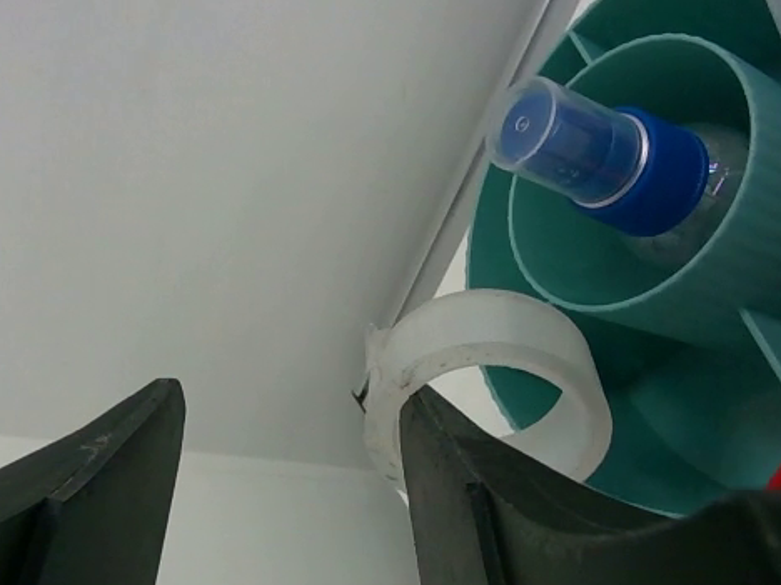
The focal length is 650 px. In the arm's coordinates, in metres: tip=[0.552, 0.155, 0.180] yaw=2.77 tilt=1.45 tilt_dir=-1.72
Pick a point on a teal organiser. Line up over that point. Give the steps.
Teal organiser: at (703, 384)
Spot straight below the gripper: (623, 450)
Error right in the image ≈ 0.017 m
Error up in the image ≈ 0.019 m
Image right, in the arm's axes = (cos(yaw), sin(yaw)) = (cos(2.77), sin(2.77)) = (-0.932, 0.363)
Image up, in the arm's axes = (-sin(yaw), cos(yaw)) = (-0.363, -0.932)
Move = error right × image right + error up × image up = 0.017 × (-0.932, 0.363) + 0.019 × (-0.363, -0.932) = (-0.023, -0.012) m
New position = tip + move = (0.552, 0.155) + (-0.023, -0.012) = (0.529, 0.143) m
Distance to move = √((-0.023)² + (-0.012)²) = 0.026 m
Lined up already (within 0.02 m)? 0.026 ≥ 0.02, so no
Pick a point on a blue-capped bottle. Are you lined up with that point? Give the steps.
Blue-capped bottle: at (655, 179)
Spot straight below the gripper: (623, 450)
Error right in the image ≈ 0.071 m
Error up in the image ≈ 0.028 m
Image right, in the arm's axes = (cos(yaw), sin(yaw)) = (cos(2.77), sin(2.77)) = (-0.932, 0.363)
Image up, in the arm's axes = (-sin(yaw), cos(yaw)) = (-0.363, -0.932)
Move = error right × image right + error up × image up = 0.071 × (-0.932, 0.363) + 0.028 × (-0.363, -0.932) = (-0.076, 0.000) m
New position = tip + move = (0.552, 0.155) + (-0.076, 0.000) = (0.476, 0.155) m
Distance to move = √((-0.076)² + 0.000²) = 0.076 m
Lined up (within 0.02 m)? 0.076 ≥ 0.02, so no
